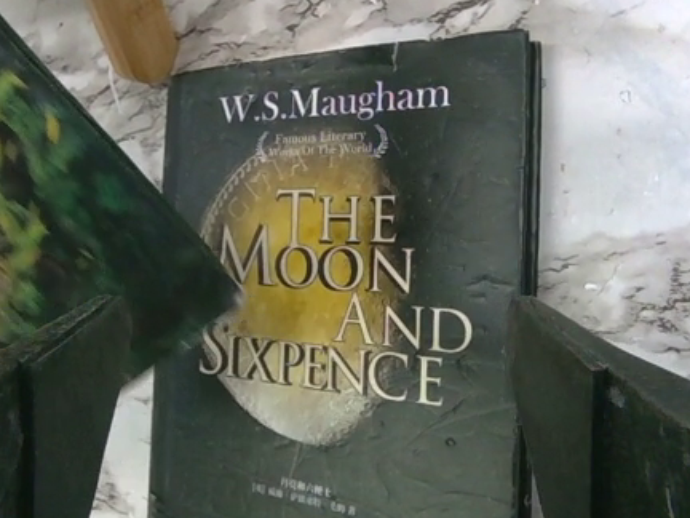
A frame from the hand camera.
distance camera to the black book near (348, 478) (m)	0.240
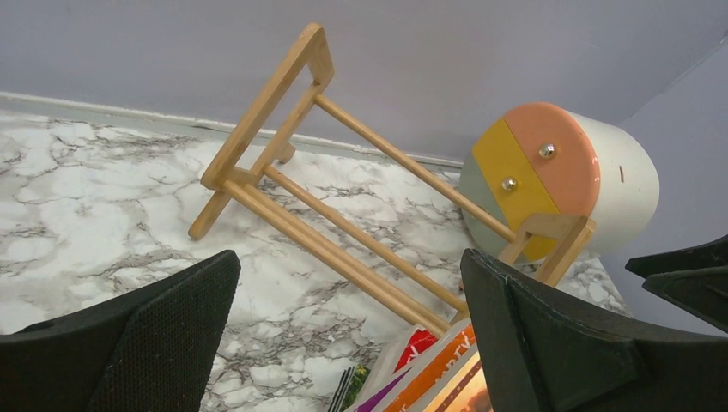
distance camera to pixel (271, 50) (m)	0.491
